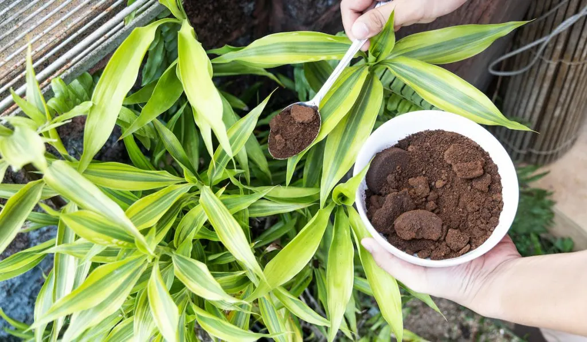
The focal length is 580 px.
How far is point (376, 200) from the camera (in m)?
0.466
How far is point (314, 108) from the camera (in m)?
0.461
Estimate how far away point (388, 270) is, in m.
0.455
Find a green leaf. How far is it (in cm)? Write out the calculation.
Pixel: (449, 91)
Edges: (386, 59), (527, 130)
Size in the image = √((527 − 386)² + (130 − 59)²) = 158 px
Physical size ≈ 12.5 cm
Depth = focal length × physical size / size in the image = 580 × 12.5 / 158 = 45.9 cm
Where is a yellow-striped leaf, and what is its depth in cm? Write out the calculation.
Pixel: (115, 89)
Edges: (78, 168), (156, 21)
Size in the image = √((156 − 78)² + (168 − 21)²) = 166 px
Physical size ≈ 11.8 cm
Depth = focal length × physical size / size in the image = 580 × 11.8 / 166 = 41.2 cm
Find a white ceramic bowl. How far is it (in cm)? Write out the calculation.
Pixel: (451, 125)
Edges: (375, 130), (511, 223)
Size in the image = √((511 − 375)² + (223 − 130)²) = 165 px
Physical size ≈ 13.1 cm
Depth = focal length × physical size / size in the image = 580 × 13.1 / 165 = 46.0 cm
